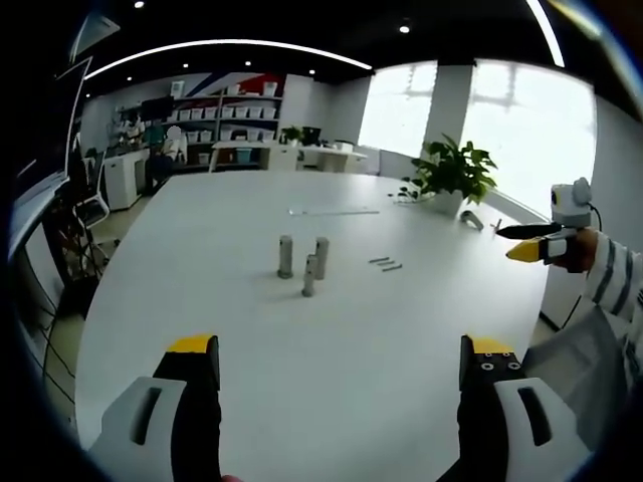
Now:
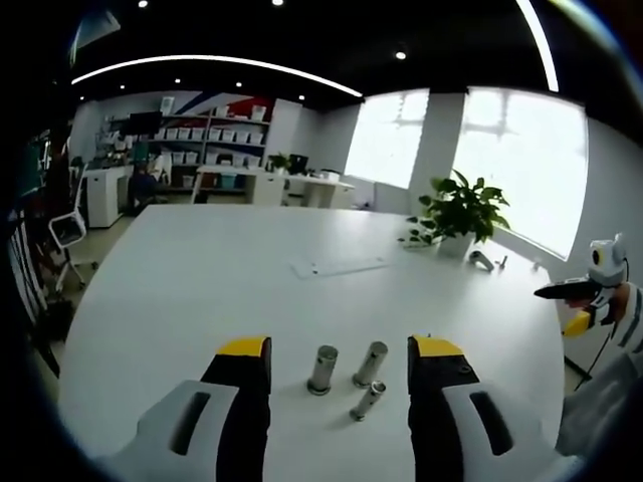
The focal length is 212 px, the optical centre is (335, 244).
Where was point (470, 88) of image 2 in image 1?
[477, 61]
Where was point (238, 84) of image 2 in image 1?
[247, 63]
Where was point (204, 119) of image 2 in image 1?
[216, 99]
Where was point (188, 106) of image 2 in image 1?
[199, 88]
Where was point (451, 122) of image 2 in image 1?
[459, 93]
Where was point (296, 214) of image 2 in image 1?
[299, 175]
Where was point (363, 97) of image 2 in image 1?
[373, 70]
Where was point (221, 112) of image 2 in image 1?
[232, 91]
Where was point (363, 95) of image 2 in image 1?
[372, 68]
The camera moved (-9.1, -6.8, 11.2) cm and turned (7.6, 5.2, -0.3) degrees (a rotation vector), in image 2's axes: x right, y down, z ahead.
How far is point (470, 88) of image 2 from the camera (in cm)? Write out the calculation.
In image 1: (477, 61)
Lens distortion: too large to triangulate
Estimated depth ≈ 184.0 cm
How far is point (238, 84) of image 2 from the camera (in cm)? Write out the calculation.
In image 1: (247, 63)
Lens distortion: too large to triangulate
Estimated depth ≈ 364.4 cm
